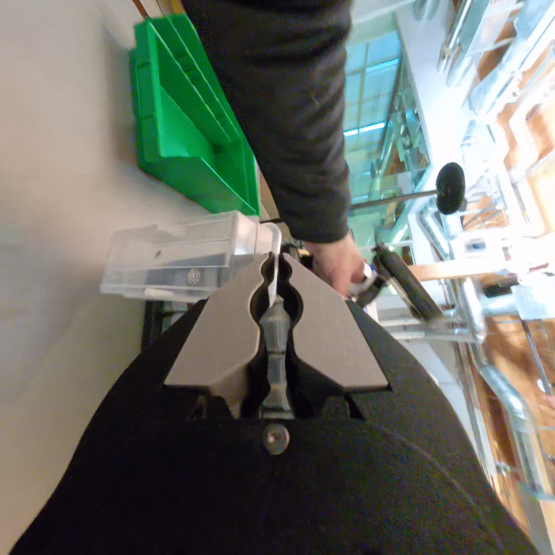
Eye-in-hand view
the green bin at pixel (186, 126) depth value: 47.7 cm.
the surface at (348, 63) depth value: 463.5 cm.
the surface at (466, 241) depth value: 291.5 cm.
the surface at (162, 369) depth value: 6.7 cm.
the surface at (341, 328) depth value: 8.2 cm.
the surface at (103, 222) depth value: 27.5 cm.
